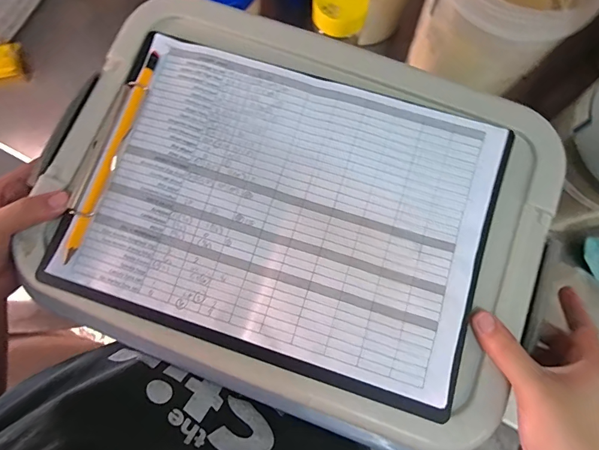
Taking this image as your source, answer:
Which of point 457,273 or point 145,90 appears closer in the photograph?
point 457,273

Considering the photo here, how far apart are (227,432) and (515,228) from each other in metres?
0.262

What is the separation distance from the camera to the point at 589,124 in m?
0.370

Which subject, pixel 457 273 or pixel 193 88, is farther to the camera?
pixel 193 88

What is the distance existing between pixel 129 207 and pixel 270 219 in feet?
0.355

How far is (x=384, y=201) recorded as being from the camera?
0.294 m

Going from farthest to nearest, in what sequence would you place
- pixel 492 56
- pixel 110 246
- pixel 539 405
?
1. pixel 492 56
2. pixel 110 246
3. pixel 539 405

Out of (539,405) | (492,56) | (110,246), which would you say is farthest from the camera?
(492,56)

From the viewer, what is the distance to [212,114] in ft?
1.002

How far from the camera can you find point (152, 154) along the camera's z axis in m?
0.299

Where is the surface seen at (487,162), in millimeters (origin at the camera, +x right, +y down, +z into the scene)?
(145, -48, 293)

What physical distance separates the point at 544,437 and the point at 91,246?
0.338 meters

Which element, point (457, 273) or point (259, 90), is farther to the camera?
point (259, 90)

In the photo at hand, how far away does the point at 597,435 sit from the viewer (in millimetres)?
238

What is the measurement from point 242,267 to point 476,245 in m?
0.175

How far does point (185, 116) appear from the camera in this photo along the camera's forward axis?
0.996ft

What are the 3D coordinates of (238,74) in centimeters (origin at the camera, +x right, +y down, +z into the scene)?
(-5.1, -12.4, 31.2)

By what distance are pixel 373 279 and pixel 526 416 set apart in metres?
0.131

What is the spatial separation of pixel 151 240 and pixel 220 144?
0.091 meters

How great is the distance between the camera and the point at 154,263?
0.929 feet

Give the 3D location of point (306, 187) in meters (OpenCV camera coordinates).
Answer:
(0.005, -0.029, 0.298)

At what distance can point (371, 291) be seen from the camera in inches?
10.87

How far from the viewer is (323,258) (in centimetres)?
28.2
